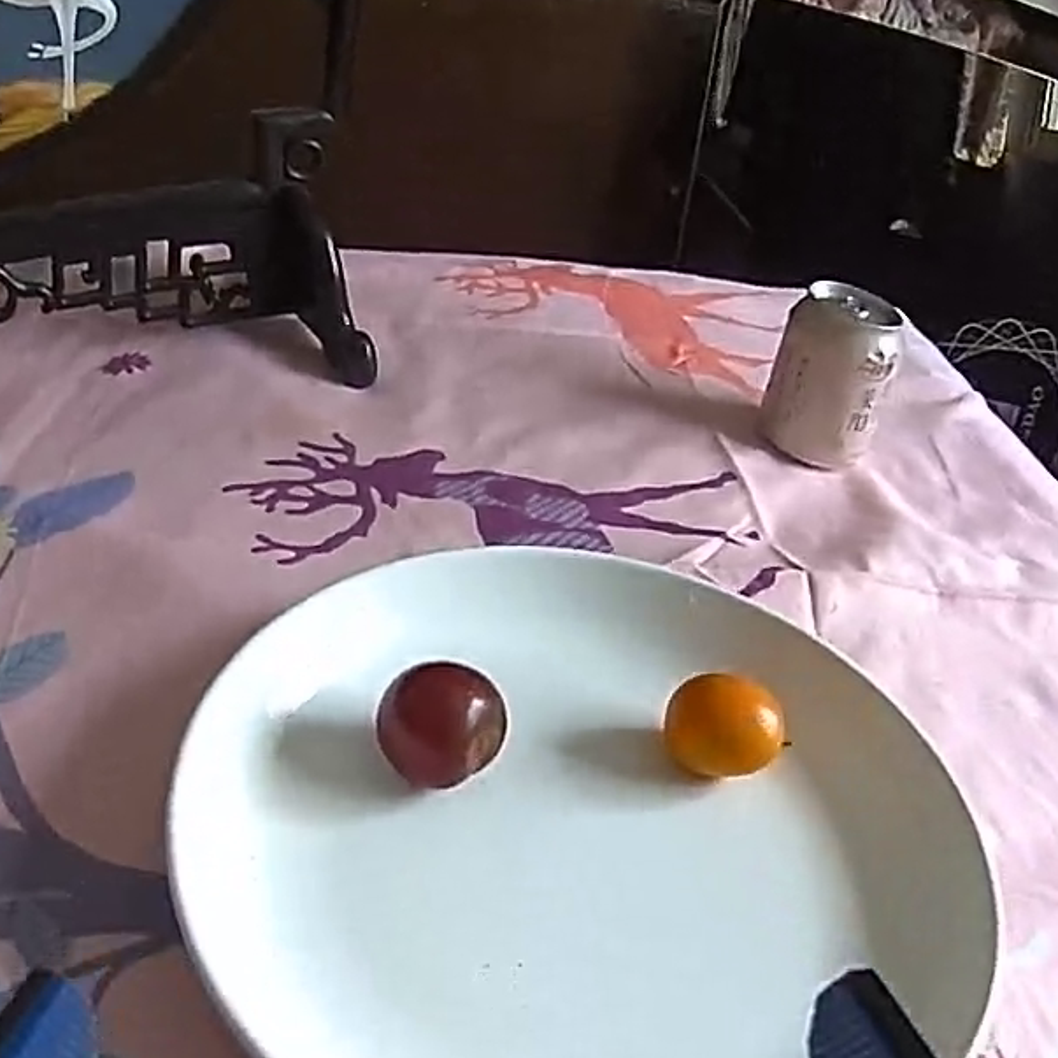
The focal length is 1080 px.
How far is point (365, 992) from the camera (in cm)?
29.0
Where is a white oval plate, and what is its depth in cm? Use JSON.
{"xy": [539, 983], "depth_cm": 30.0}
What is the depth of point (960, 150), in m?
1.054
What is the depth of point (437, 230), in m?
1.167
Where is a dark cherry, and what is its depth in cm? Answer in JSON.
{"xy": [443, 713], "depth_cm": 32.8}
